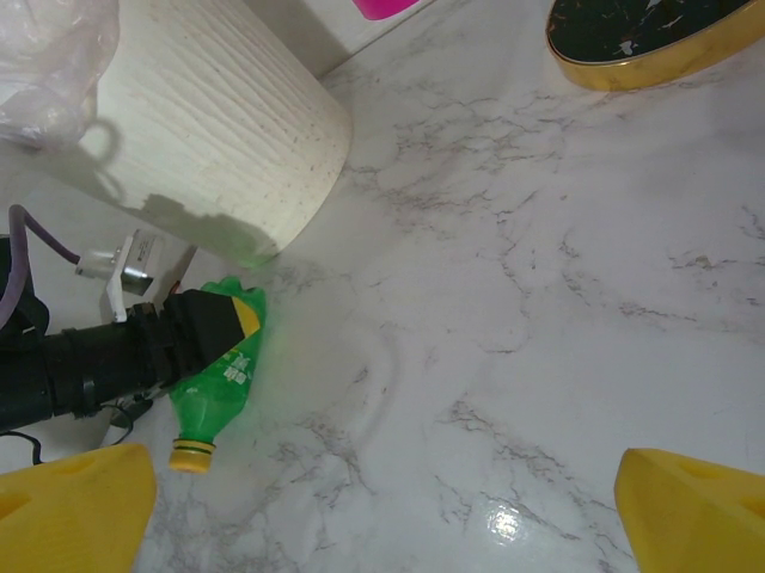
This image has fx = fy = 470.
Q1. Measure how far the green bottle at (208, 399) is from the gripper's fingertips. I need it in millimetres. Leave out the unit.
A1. 305

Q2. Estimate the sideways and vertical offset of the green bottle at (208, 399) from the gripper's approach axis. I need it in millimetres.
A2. left: 137, down: 156

